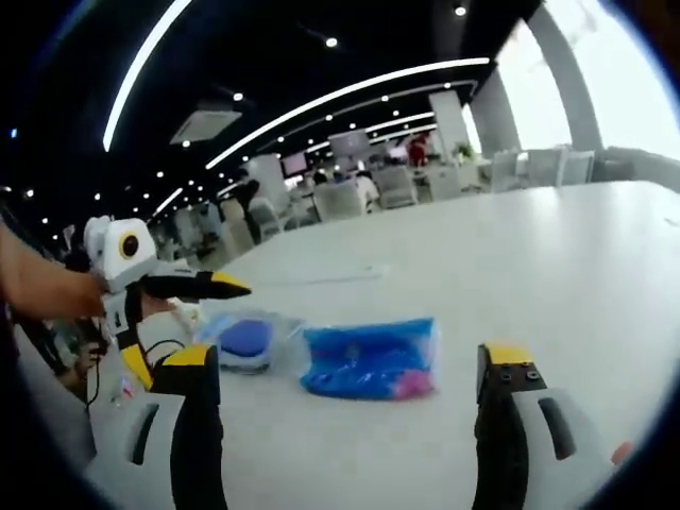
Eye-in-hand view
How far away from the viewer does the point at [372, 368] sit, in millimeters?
Approximately 193 millimeters.
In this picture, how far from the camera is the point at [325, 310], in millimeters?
The depth is 347 millimeters.
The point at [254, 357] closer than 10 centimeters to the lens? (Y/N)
N.
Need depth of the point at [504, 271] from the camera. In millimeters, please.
284 millimeters.
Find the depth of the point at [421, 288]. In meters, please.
Roughly 0.325 meters from the viewpoint.
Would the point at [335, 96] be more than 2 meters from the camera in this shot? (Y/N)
Y.
